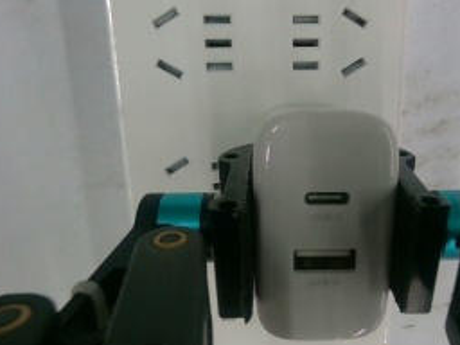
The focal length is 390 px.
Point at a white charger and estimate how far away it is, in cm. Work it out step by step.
Location: (327, 245)
Edge pixels: (326, 112), (326, 340)
Apparent span = 340 - 112 = 228 px
Real span ≈ 5.5 cm
Depth = focal length · real span / apparent span = 390 · 5.5 / 228 = 9.4 cm
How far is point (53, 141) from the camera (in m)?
0.143
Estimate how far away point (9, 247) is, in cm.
15.2
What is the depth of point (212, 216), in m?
0.079
